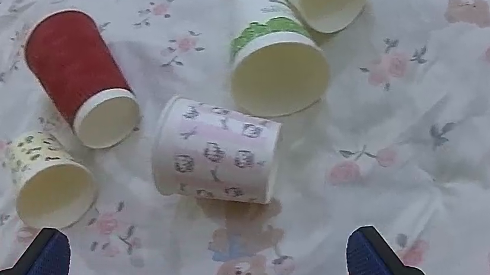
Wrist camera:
> Does the pink-patterned cup at pixel column 210, row 152 span more than 5.1 centimeters in width?
[1] No [2] Yes
2
> The red cup at pixel column 69, row 56 stays where it is. Does the pink-patterned cup at pixel column 210, row 152 need to be moved left or right to reach it?
[1] right [2] left
2
> To get the red cup at pixel column 69, row 56 to the pink-patterned cup at pixel column 210, row 152, which way does it have to go in the frame: down or up?
[1] down [2] up
1
